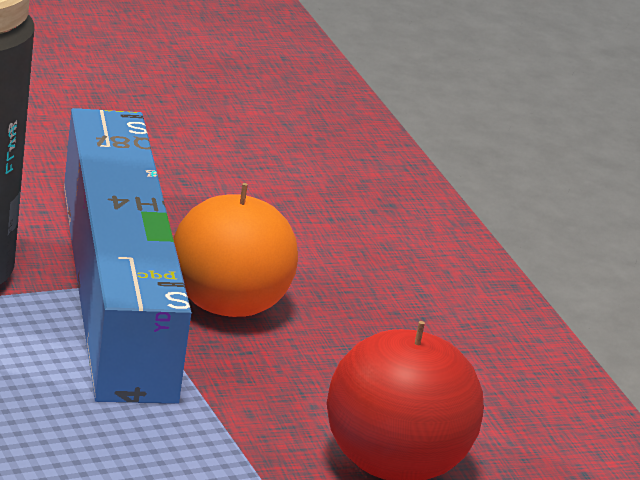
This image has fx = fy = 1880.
nearer the camera? the box at (124, 260) or pixel (592, 223)
The box at (124, 260)
What is the distance between pixel (592, 223) and the box at (124, 260), measured point to point?
About 229.7 centimeters
Compare pixel (114, 386) with pixel (410, 96): which one is closer to the camera?
Pixel (114, 386)
What is the distance between pixel (410, 96) and pixel (114, 386), measured point to point?
About 264.9 centimeters
